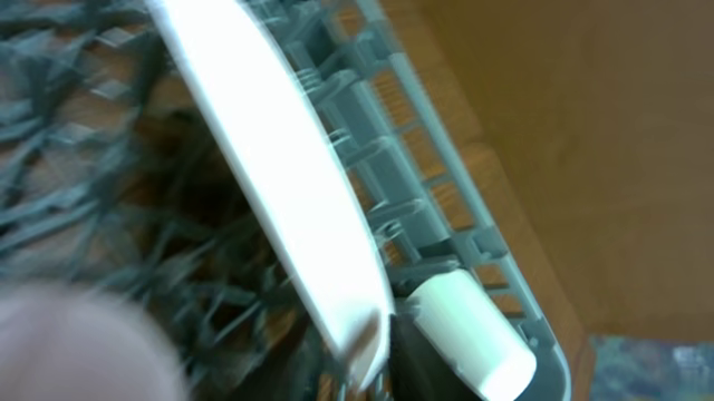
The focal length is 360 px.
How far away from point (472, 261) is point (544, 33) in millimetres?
324

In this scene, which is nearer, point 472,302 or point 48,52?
point 48,52

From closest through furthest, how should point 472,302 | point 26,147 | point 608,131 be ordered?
1. point 26,147
2. point 472,302
3. point 608,131

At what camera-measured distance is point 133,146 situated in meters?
0.231

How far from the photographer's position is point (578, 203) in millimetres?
506

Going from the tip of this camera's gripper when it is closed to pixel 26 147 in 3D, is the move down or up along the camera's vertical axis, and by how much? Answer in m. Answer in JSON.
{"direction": "up", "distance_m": 0.063}

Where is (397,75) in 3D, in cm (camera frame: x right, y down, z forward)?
(3.6, -10.0, 29.3)

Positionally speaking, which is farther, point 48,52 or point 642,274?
point 642,274

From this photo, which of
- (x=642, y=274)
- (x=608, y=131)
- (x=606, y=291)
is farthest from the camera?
(x=606, y=291)

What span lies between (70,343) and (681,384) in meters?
0.735

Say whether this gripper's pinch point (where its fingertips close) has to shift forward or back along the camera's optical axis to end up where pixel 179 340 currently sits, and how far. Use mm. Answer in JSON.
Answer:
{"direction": "forward", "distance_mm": 119}

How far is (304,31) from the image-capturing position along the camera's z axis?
1.024ft

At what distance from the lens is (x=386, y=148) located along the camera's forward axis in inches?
12.35

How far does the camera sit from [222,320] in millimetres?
233

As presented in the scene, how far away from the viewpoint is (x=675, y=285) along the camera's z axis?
47.0 cm

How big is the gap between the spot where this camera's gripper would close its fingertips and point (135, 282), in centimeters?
17.0

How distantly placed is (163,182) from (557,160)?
0.489 meters

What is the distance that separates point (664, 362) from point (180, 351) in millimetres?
659

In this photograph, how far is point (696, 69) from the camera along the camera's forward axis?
1.236ft

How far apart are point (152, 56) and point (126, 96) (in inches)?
1.45

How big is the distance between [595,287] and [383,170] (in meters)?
0.425

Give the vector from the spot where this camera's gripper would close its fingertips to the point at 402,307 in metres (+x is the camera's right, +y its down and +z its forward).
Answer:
(0.038, 0.051, 0.191)

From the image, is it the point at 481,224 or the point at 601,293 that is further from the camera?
the point at 601,293

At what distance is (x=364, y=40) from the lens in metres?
0.294

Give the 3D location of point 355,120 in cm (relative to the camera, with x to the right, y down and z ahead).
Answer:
(0.1, -7.0, 32.6)

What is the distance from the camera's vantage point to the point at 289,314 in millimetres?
261

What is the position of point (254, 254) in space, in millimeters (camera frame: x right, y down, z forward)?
(-70, 39, 257)
